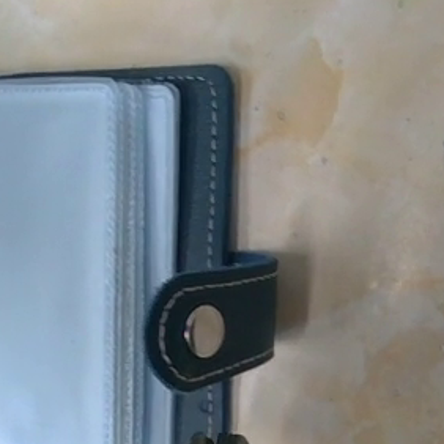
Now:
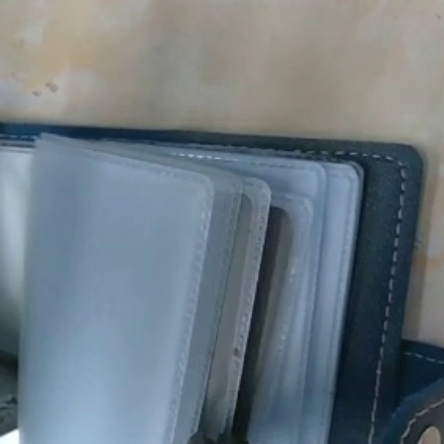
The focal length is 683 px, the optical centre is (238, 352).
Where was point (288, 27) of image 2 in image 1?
out of view
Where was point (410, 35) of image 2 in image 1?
out of view
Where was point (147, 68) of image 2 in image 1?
out of view
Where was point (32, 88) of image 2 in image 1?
out of view
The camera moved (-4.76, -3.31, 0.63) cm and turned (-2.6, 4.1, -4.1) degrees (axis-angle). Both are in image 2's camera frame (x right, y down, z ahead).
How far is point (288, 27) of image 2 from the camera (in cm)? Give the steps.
In image 1: out of view, so can't triangulate
Depth by eye ≈ 14.4 cm
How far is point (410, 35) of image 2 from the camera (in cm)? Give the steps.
In image 1: out of view, so can't triangulate
Depth by eye ≈ 13.7 cm
